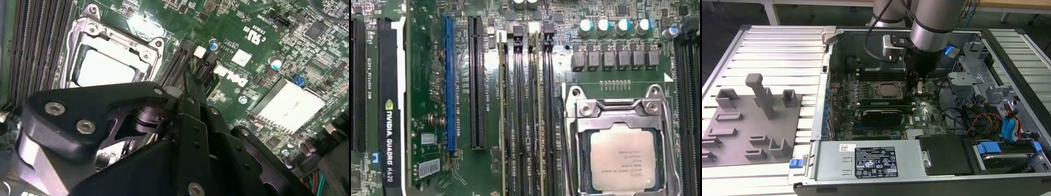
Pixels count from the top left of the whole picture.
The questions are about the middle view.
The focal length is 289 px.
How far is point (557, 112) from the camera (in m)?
0.20
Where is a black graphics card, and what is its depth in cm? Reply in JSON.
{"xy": [393, 113], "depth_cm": 12.8}
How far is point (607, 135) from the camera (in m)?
0.19
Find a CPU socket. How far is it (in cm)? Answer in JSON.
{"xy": [622, 158], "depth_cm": 19.2}
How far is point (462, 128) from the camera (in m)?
0.20
